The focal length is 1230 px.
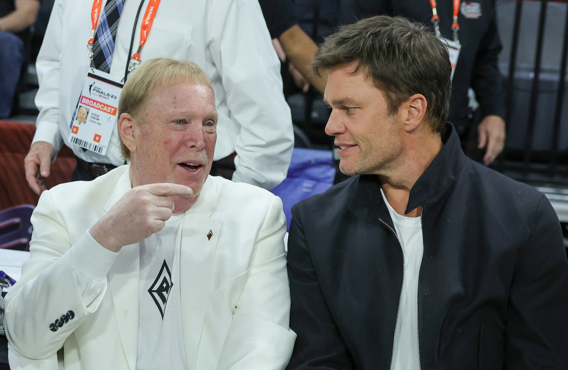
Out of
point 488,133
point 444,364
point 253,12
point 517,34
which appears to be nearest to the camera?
point 444,364

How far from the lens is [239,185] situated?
423 cm

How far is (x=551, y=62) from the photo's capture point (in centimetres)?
877

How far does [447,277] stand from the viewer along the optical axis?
3.60m

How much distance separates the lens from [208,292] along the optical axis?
3.80 metres

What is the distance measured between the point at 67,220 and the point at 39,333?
20.2 inches

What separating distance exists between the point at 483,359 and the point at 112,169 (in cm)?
162

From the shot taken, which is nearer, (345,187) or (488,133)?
(345,187)

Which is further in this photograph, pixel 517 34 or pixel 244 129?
pixel 517 34

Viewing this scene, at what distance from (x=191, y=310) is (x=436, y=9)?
3.18 meters

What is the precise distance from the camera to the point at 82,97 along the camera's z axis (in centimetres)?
520

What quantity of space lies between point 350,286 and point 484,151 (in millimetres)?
3817

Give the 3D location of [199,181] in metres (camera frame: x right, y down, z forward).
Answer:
(-0.27, -0.01, 3.86)

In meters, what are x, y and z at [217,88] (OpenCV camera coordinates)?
(-0.29, -0.42, 5.34)

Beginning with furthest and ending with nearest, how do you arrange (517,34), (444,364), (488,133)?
(517,34) > (488,133) > (444,364)

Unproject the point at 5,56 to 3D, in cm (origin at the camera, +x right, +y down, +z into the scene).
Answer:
(-193, -89, 855)

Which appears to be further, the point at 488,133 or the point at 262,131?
the point at 488,133

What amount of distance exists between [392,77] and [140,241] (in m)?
0.93

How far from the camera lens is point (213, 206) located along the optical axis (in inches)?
158

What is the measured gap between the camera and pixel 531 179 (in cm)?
856

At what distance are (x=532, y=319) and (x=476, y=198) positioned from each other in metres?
0.43

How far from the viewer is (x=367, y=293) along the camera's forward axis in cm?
372

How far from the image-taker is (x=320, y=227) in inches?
154
